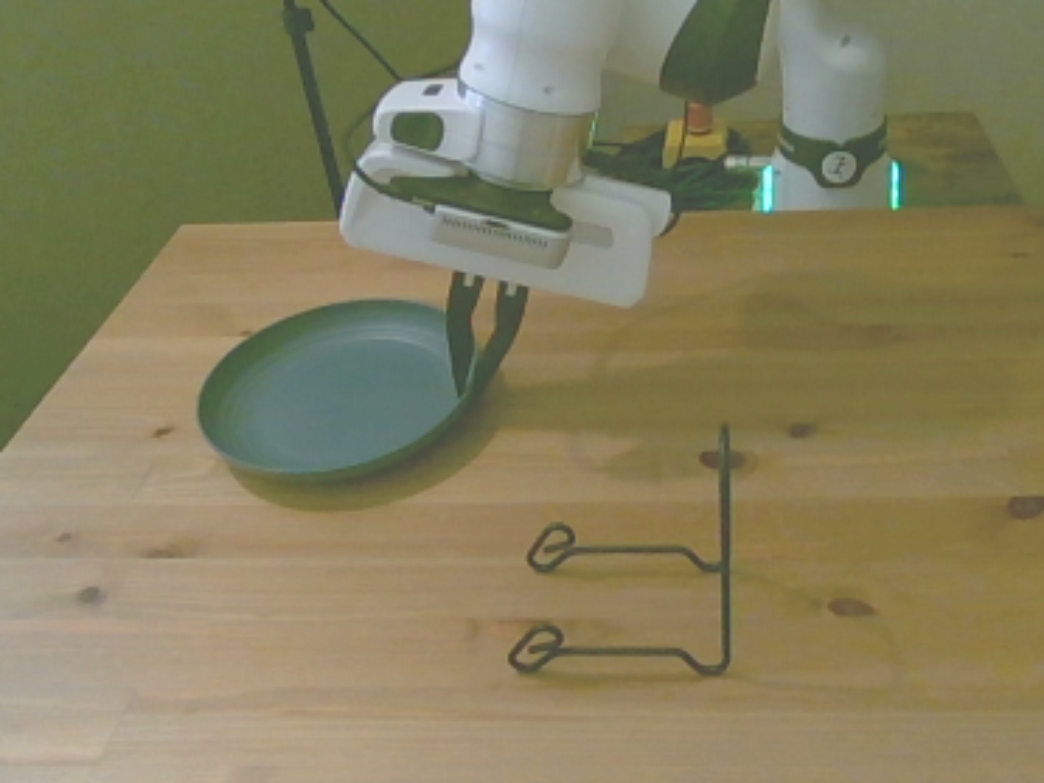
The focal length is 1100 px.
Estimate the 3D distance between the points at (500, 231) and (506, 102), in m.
0.090
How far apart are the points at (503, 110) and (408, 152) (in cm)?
7.1
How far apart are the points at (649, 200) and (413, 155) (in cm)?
14.8
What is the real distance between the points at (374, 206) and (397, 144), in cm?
5.2
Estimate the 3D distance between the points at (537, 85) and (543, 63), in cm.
1.4
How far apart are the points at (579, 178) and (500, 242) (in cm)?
6.5
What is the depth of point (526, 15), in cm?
60.8
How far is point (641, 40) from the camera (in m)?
0.685
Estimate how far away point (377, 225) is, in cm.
69.1
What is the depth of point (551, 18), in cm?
60.8
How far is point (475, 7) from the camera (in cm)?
62.6
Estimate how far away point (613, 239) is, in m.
0.697
